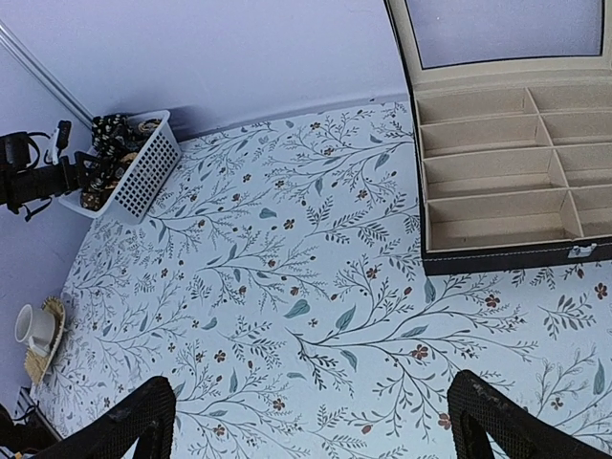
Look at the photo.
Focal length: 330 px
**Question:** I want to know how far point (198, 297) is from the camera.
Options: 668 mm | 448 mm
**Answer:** 448 mm

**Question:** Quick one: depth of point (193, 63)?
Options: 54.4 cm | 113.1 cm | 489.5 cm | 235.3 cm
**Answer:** 54.4 cm

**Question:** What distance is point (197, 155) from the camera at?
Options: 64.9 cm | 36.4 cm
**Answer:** 64.9 cm

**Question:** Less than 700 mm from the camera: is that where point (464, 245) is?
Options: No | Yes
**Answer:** Yes

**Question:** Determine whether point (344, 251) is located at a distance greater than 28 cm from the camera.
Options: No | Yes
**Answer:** Yes

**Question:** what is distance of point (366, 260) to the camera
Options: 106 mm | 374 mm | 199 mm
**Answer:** 374 mm

